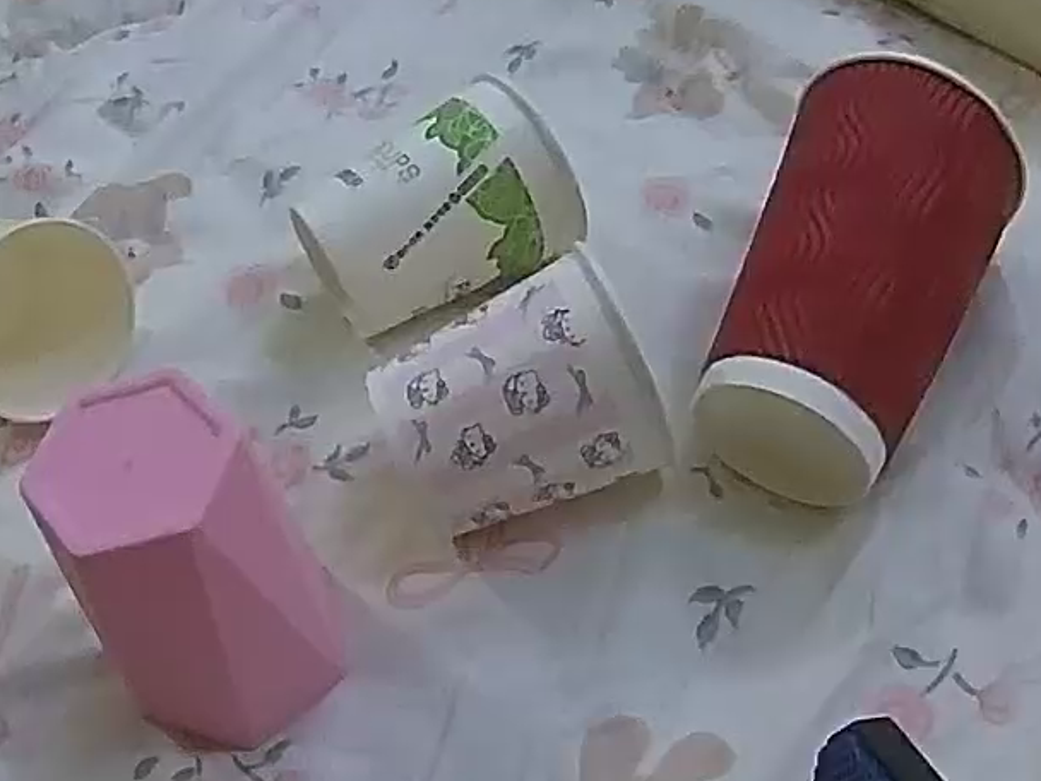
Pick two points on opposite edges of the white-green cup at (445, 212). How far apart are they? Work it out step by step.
Physical size ~ 8.7 cm
Endpoints: (327, 285), (558, 144)
Size in pixels = sqrt((558 - 327)**2 + (285 - 144)**2) = 271 px
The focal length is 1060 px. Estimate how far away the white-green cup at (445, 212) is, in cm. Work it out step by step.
Depth = focal length * physical size / size in pixels = 1060 * 8.7 / 271 = 34.0 cm
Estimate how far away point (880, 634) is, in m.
0.27
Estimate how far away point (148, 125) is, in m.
0.46
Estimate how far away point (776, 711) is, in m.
0.26
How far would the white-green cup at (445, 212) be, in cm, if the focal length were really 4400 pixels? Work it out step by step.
Depth = focal length * physical size / size in pixels = 4400 * 8.7 / 271 = 141.3 cm
